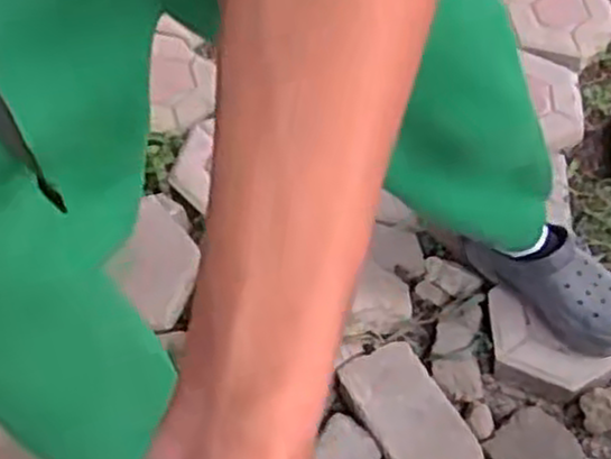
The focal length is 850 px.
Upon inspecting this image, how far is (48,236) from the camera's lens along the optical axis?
0.566 meters

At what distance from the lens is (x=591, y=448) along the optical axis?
103.7 centimetres

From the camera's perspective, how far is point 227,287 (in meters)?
0.296

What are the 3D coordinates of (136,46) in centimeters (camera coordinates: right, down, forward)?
(-9.4, -10.6, 54.0)

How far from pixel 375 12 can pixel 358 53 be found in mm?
14

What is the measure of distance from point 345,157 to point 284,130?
0.022m

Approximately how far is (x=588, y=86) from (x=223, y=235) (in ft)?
4.094

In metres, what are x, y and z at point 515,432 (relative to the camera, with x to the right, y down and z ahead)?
(0.273, 0.266, 1.074)

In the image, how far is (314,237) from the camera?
291 mm

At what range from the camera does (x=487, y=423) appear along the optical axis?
1083 mm

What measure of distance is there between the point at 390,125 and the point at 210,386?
0.108 metres

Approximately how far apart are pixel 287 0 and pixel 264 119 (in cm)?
3.9

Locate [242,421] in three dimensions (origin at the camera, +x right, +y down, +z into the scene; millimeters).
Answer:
(-19, 62, 283)

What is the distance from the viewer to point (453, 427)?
108.6cm

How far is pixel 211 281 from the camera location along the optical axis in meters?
0.302

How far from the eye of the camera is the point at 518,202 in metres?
0.920

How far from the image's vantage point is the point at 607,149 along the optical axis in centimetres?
134.4
